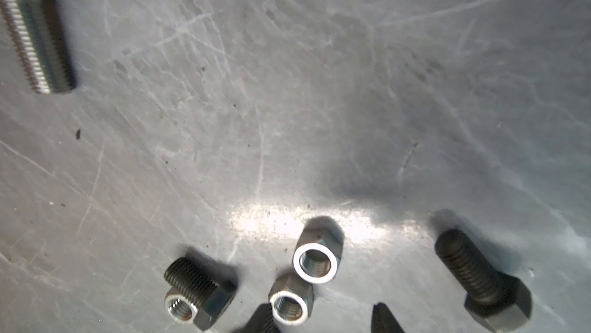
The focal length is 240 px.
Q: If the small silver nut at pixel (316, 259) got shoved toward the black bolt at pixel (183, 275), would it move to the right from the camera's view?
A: no
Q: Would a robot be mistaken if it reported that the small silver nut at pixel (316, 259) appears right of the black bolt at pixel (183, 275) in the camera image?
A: no
